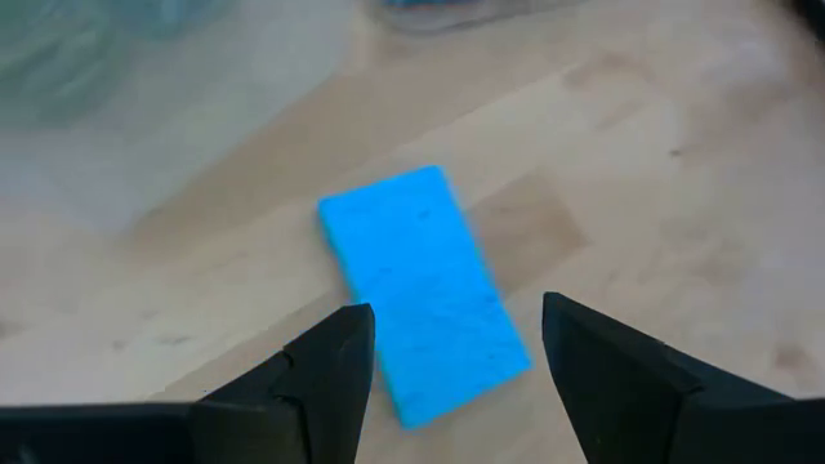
| end effector to the light-blue sponge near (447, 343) axial (centimetres) | 5 |
| Fingers up or down in cam image for the light-blue sponge | down |
